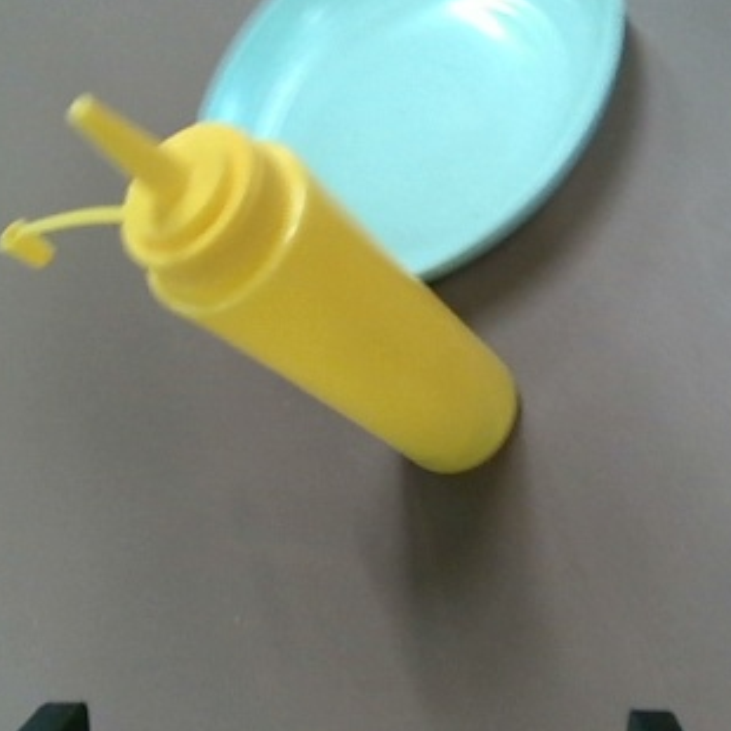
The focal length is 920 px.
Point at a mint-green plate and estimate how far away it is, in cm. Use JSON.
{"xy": [435, 57], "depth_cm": 39.2}
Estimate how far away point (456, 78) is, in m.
0.381
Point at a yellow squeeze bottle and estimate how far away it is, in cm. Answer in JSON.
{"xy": [229, 227], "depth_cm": 19.7}
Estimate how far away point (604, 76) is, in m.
0.322
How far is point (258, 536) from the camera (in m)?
0.351
